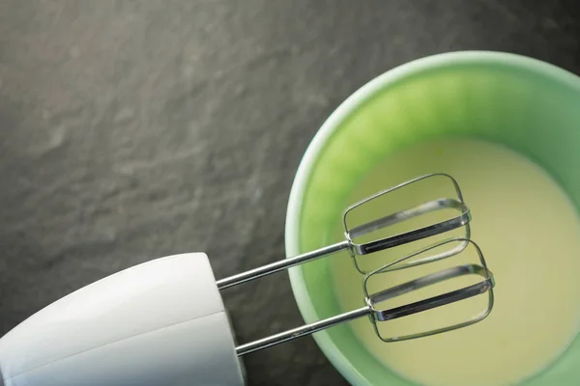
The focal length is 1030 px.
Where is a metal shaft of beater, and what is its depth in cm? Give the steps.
Pixel: (280, 265)
Endpoints: (217, 286), (349, 243)
Apparent size = sqrt((349 - 217)^2 + (286 - 243)^2) = 139 px
Real size ≈ 8.5 cm
Distance from the camera = focal length * real size / apparent size = 1030 * 8.5 / 139 = 63.0 cm
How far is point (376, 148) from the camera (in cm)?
75.6
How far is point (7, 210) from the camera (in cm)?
82.8
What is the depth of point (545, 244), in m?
0.749
